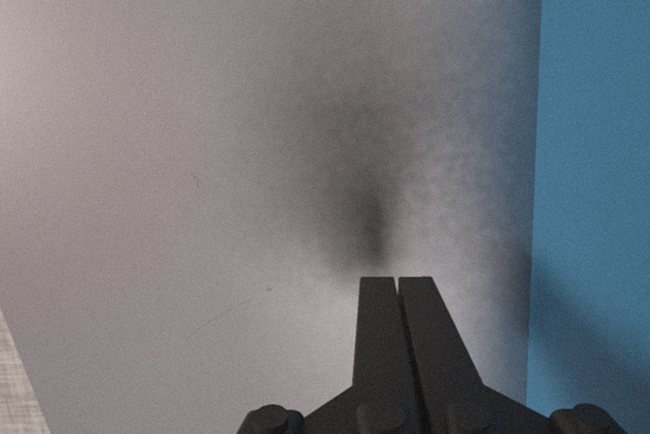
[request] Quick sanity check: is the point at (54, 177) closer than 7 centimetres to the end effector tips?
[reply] nope
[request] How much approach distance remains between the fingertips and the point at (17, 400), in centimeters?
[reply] around 2.2 centimetres
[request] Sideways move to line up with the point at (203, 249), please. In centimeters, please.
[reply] left 4.9 centimetres
